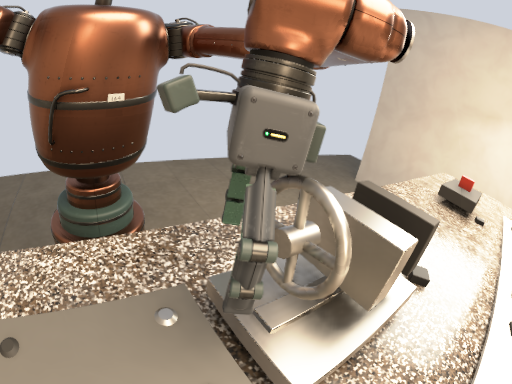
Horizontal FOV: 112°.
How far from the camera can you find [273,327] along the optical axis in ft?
0.824

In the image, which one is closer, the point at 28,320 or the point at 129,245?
the point at 28,320

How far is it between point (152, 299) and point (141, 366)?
0.085 m

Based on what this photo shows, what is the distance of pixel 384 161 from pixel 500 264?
2.654m

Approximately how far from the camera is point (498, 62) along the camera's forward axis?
5.257ft

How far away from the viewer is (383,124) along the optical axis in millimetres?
2905

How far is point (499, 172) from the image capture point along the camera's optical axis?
71.80 inches

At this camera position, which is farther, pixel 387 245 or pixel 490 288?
pixel 490 288

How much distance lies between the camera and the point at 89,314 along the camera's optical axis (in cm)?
21.5

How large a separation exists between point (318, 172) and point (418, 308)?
3.037 meters

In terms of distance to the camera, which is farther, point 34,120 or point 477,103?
point 477,103

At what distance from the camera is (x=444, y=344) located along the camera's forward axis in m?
0.296

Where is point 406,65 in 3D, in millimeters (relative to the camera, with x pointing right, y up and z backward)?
(1788, 1503, -2499)

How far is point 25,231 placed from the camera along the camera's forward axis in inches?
47.74

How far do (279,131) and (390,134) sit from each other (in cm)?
319.0

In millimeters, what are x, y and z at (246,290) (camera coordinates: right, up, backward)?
(-7, -75, -189)

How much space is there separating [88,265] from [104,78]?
42.2cm

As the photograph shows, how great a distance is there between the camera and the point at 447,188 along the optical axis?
90.3 cm

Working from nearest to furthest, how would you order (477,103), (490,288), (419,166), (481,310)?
(481,310) → (490,288) → (477,103) → (419,166)

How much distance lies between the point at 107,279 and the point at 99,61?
46.9 cm

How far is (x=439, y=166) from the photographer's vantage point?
2.392m

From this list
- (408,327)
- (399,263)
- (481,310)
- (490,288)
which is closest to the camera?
(399,263)

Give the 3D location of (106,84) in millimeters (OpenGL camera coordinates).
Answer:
(-351, 253, -510)
